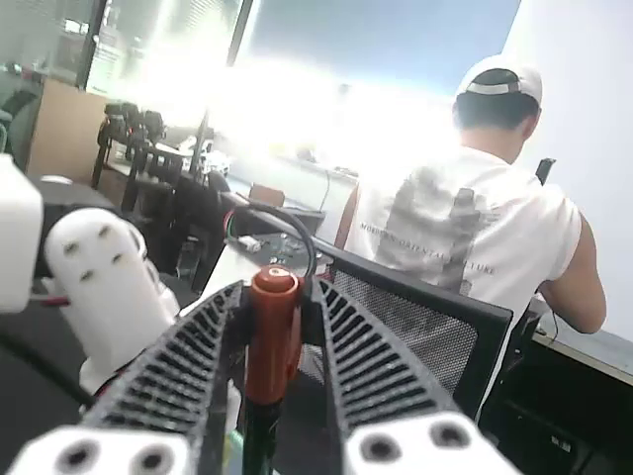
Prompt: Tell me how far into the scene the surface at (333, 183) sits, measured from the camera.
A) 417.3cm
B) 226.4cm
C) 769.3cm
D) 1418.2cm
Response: B

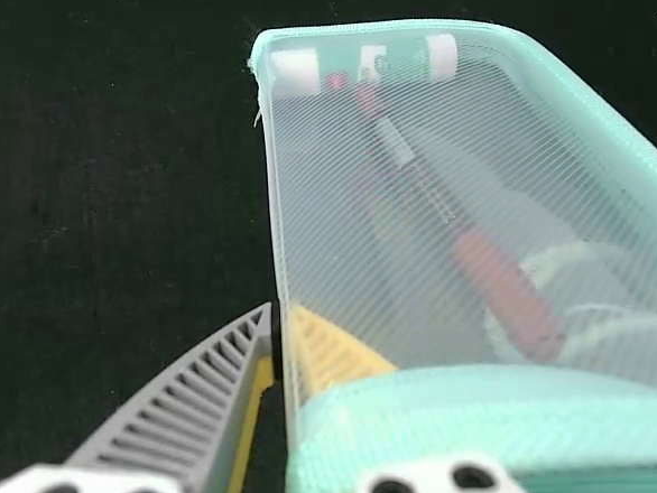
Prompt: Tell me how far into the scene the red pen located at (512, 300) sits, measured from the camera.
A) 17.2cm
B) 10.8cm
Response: A

